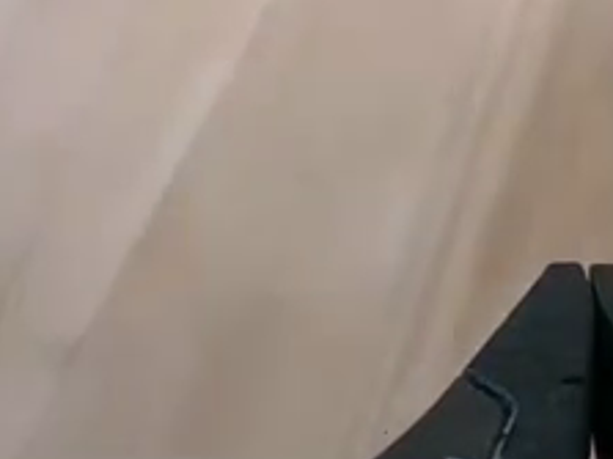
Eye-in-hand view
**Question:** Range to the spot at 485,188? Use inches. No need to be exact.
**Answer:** 7 in

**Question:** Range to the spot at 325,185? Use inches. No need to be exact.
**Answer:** 7 in

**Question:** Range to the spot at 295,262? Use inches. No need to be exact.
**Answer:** 7 in

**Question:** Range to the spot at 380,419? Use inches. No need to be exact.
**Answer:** 7 in

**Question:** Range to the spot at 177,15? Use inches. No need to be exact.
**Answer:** 8 in

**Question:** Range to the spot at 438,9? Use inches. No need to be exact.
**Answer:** 8 in

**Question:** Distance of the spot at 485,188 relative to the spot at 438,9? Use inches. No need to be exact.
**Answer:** 2 in

